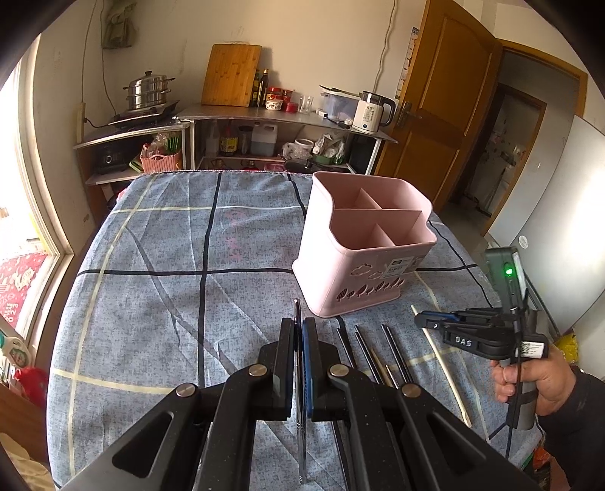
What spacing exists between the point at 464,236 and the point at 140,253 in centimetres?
276.9

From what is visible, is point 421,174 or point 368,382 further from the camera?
point 421,174

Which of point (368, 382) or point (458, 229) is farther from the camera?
point (458, 229)

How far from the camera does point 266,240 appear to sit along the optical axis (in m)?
0.35

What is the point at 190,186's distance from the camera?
0.43 meters

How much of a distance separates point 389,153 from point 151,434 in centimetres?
160.0

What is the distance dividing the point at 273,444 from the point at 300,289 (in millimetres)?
192

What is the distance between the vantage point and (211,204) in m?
0.40

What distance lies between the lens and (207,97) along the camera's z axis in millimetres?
1080

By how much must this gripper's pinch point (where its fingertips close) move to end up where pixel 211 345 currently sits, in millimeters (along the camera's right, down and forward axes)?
(-93, 50, 92)

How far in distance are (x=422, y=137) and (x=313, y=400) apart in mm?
1670

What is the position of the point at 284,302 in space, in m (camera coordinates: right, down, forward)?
(-0.019, 0.047, 0.282)

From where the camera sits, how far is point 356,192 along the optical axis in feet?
0.89

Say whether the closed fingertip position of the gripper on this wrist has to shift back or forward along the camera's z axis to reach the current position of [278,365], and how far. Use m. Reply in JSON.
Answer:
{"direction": "back", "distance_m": 0.048}

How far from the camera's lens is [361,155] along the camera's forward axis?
55.04 inches

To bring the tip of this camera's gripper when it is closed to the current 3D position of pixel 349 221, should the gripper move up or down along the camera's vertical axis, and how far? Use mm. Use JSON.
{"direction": "up", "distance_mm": 80}

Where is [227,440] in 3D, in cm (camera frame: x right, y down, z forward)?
(-1.9, 4.6, 4.5)

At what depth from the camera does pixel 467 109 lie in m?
1.04

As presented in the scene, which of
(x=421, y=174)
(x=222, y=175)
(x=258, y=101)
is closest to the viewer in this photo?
(x=222, y=175)

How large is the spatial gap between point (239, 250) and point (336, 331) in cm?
17.3

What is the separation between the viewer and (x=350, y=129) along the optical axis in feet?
3.44

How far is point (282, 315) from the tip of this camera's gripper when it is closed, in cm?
13.8

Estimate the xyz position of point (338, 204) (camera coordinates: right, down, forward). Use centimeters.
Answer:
(4.7, -7.3, 27.2)

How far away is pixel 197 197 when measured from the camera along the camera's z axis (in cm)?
40.5

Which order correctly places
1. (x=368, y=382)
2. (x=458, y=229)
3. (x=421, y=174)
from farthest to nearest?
(x=458, y=229), (x=421, y=174), (x=368, y=382)

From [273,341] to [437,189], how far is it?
1884 mm

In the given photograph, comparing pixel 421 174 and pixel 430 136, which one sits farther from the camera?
pixel 421 174
